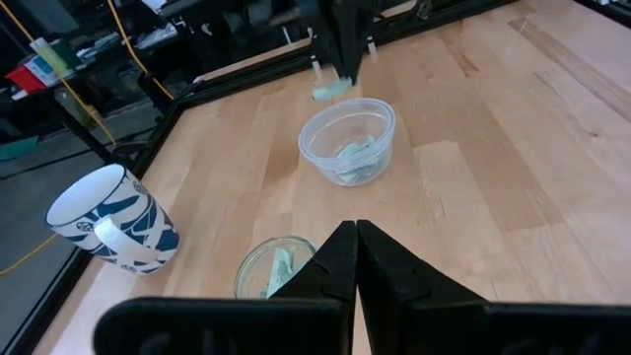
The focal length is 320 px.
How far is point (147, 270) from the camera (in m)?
0.347
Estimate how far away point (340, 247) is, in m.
0.083
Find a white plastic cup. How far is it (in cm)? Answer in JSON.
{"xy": [356, 122], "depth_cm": 36.5}
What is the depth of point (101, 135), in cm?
305.6
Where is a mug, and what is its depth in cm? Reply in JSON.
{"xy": [105, 213], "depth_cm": 29.0}
